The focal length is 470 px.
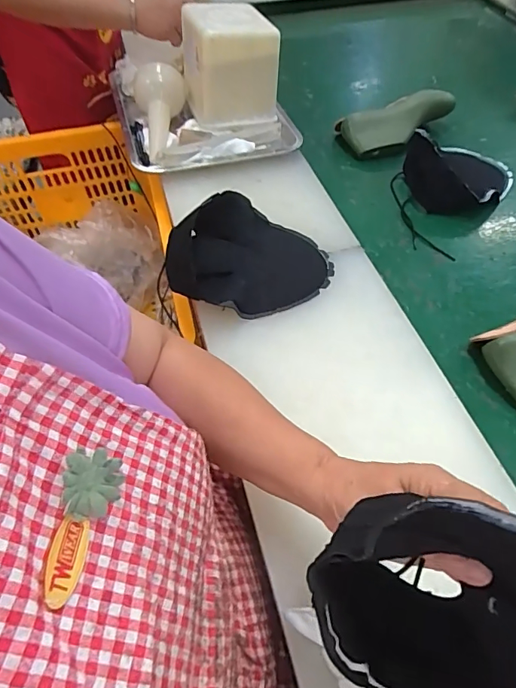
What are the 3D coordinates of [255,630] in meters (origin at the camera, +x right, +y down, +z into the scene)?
(0.000, 0.241, 0.420)

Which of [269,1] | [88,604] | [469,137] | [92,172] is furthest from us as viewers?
[269,1]

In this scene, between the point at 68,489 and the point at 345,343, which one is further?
the point at 345,343

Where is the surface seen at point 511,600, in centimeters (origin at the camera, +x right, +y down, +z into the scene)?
(13.9, 13.9, 25.8)

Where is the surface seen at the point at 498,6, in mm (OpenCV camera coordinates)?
(749, -1053, 1310)

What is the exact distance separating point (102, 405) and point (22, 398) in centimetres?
4.7

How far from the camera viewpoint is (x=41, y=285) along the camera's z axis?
0.296 m

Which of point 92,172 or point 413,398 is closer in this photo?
point 413,398

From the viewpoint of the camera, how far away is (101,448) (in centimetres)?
27.7

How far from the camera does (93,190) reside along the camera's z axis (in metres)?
1.059

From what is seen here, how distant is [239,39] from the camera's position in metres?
0.702

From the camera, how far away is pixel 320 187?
2.482 feet

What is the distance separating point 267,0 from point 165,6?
74.1cm

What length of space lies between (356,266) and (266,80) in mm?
394

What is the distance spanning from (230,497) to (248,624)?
147 millimetres

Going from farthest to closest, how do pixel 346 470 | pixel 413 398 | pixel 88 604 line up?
pixel 413 398 > pixel 346 470 > pixel 88 604

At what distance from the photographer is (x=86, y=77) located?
101.7cm

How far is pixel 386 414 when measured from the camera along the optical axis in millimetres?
529

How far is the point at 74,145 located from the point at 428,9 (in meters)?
1.259

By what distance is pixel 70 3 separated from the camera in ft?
2.567

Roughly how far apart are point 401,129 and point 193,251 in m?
0.514

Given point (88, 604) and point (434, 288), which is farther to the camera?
point (434, 288)

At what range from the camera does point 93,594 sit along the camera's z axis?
0.251m
